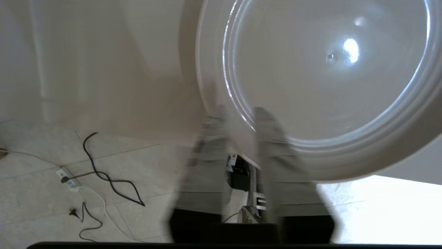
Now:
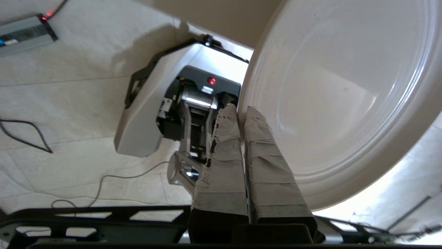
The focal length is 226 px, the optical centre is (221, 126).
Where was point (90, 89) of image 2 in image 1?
[171, 150]
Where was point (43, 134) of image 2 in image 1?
[138, 190]
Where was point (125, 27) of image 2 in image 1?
hidden
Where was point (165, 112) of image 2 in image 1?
[232, 166]
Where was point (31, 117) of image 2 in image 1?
[130, 176]
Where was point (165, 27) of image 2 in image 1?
hidden
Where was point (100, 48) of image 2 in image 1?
hidden
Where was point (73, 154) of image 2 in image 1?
[160, 206]
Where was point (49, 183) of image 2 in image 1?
[144, 232]
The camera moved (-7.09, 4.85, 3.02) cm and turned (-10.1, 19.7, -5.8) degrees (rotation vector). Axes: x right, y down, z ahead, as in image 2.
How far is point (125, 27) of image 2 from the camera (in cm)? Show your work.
In image 1: hidden, so can't triangulate
Depth by eye ≈ 93.6 cm
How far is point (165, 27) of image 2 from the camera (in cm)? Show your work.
In image 1: hidden, so can't triangulate
Depth by eye ≈ 97.1 cm
